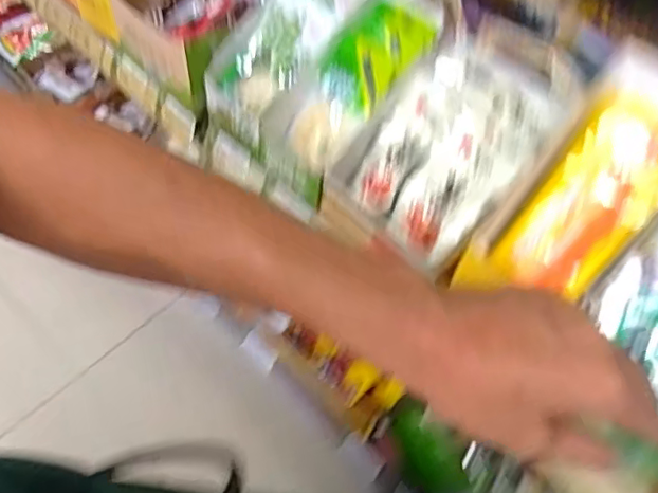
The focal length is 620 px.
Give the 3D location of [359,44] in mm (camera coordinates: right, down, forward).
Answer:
(31, -205, 624)

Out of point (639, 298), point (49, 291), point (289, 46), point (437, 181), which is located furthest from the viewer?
point (49, 291)

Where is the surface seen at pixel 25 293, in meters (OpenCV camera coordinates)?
(-0.548, 0.085, 1.115)

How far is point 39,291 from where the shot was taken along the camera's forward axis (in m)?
1.122

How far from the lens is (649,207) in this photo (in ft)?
1.557

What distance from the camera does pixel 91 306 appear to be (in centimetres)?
115.4

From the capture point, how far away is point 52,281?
44.30 inches

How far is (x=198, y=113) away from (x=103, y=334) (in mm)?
620

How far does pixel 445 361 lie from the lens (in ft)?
0.993

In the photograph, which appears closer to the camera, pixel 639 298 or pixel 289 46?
pixel 639 298

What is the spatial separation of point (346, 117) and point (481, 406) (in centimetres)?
38.7

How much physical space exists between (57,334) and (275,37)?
0.771 meters

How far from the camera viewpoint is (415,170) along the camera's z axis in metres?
0.576

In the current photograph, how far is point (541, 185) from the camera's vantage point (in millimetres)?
525

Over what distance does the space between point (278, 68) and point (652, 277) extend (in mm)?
414

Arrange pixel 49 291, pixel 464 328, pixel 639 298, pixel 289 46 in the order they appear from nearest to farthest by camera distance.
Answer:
pixel 464 328
pixel 639 298
pixel 289 46
pixel 49 291

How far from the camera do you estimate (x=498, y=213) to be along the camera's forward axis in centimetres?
54.8

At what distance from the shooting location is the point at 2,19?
113.3 centimetres

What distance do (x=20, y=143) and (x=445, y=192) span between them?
0.371m

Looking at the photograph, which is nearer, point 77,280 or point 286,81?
point 286,81

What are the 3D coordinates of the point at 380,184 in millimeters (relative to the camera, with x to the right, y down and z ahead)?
(50, -60, 603)

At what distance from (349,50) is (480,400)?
430 mm

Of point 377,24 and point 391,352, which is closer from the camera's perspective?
point 391,352
